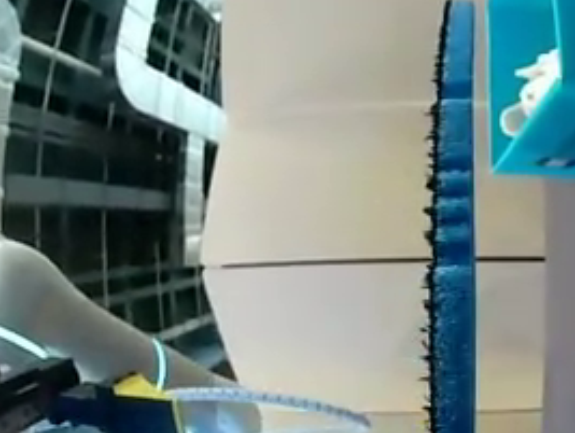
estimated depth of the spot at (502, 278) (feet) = 5
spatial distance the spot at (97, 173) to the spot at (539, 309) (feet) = 20
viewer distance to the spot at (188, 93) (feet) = 24
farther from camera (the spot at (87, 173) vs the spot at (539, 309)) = spot at (87, 173)
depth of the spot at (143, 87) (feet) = 21
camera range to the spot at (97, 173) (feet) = 21
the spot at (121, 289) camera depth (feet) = 22
